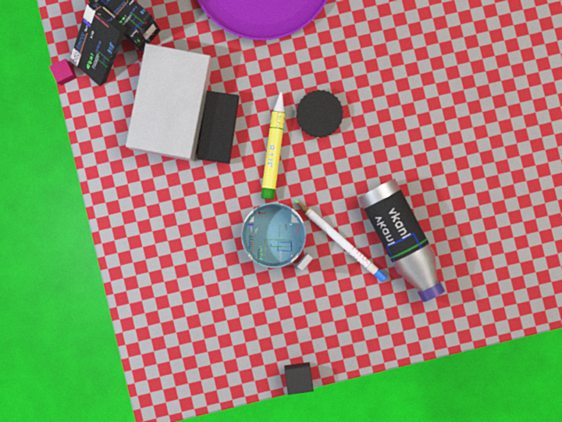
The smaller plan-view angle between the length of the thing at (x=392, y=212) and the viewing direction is 28 deg.
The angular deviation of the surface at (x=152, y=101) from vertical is 90 deg.
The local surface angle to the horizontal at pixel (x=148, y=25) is 90 deg.
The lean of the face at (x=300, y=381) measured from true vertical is 90 deg.
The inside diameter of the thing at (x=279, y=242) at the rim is 0.074 m.
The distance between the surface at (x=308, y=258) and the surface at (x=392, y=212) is 0.112 m.
